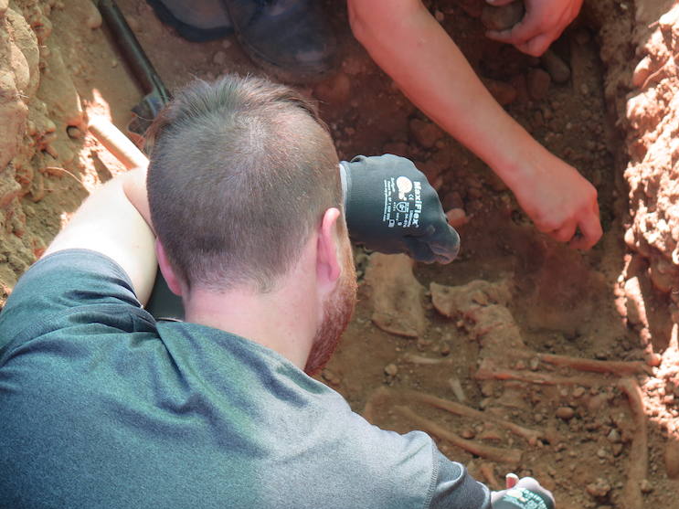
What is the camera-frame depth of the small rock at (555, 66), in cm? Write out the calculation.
Edges: (545, 52), (567, 82)
Actual size across the view ≈ 13.4 cm
Apparent size = sqrt((567 - 545)^2 + (82 - 52)^2) = 37 px
Focal length ≈ 780 px
Distance from the camera = focal length * actual size / apparent size = 780 * 13.4 / 37 = 282.5 cm
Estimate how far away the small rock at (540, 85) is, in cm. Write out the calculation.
Edges: (538, 67), (538, 100)
Actual size across the view ≈ 11.8 cm
Apparent size = 100 - 67 = 33 px
Distance from the camera = focal length * actual size / apparent size = 780 * 11.8 / 33 = 278.9 cm
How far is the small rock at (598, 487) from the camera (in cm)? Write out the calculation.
Edges: (586, 488), (611, 488)
Actual size across the view ≈ 7.6 cm
Apparent size = 611 - 586 = 25 px
Distance from the camera = focal length * actual size / apparent size = 780 * 7.6 / 25 = 237.1 cm
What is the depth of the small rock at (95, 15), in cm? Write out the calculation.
Edges: (91, 1), (91, 30)
Actual size across the view ≈ 9.4 cm
Apparent size = 30 - 1 = 29 px
Distance from the camera = focal length * actual size / apparent size = 780 * 9.4 / 29 = 252.8 cm
